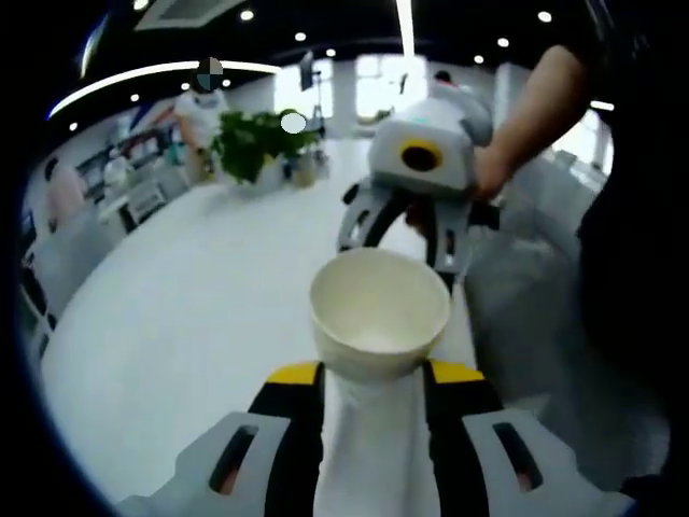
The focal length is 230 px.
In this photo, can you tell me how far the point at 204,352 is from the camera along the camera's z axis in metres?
0.24

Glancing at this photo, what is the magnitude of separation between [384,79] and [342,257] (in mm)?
5545

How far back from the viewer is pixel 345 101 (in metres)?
4.24

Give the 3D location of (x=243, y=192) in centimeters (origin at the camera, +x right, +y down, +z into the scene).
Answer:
(-47.0, -27.5, 74.7)

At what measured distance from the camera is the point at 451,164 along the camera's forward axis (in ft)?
0.41

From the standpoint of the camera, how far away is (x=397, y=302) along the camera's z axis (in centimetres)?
14.9

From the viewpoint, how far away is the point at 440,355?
9.88 inches

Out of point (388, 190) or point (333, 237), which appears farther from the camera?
point (333, 237)

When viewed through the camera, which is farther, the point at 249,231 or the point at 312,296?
the point at 249,231

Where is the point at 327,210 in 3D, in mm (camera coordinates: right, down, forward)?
(-102, -139, 569)

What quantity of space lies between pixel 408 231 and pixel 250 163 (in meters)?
0.53

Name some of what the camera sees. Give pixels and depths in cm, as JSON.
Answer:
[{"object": "plant", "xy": [254, 140], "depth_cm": 53.1}]

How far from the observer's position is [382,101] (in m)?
4.18

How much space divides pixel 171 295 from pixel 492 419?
0.50m

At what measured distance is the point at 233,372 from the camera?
0.739 feet

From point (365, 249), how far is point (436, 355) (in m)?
0.18

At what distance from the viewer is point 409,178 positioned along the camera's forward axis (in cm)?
15.2

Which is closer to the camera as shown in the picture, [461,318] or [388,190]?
[388,190]
